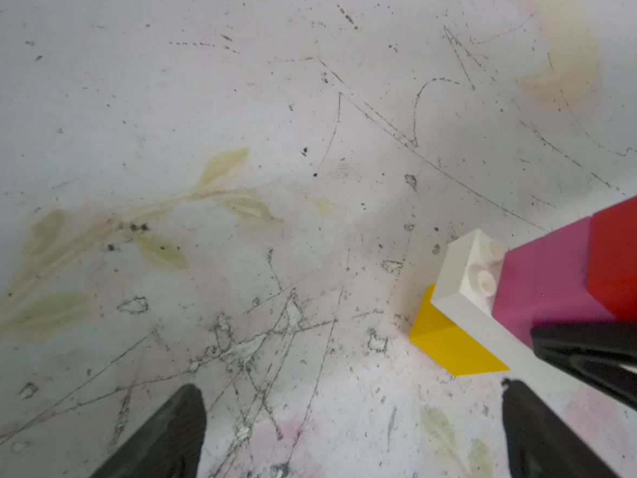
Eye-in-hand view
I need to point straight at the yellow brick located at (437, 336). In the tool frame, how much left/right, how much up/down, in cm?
Right by 4.0 centimetres and down by 4.5 centimetres.
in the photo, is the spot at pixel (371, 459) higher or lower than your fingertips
Lower.
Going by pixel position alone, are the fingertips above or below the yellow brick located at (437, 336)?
Below.
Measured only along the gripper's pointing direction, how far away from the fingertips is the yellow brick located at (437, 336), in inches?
~2.6 inches.
